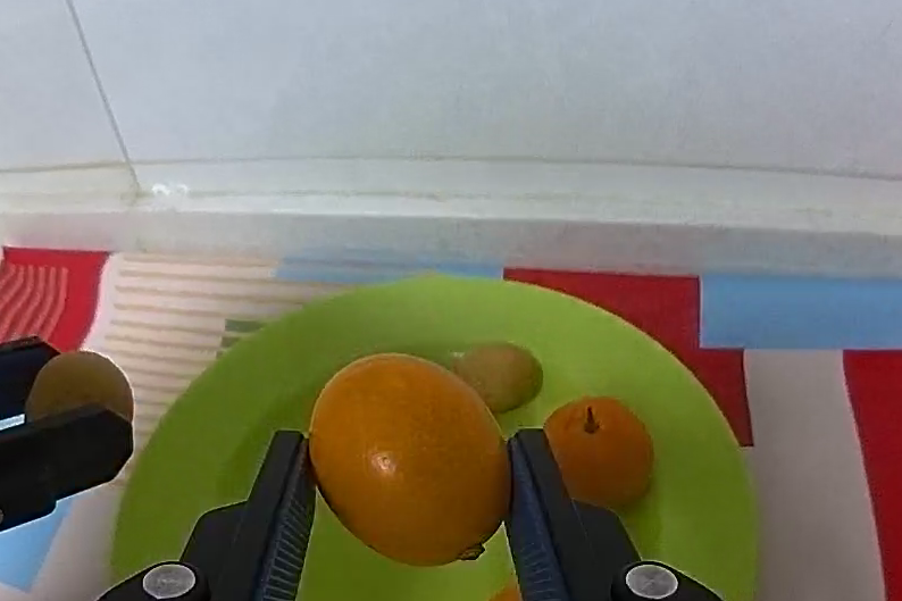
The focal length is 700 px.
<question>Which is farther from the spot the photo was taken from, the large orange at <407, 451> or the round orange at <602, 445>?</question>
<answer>The round orange is deeper.</answer>
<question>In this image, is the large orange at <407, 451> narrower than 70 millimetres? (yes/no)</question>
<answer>Yes</answer>
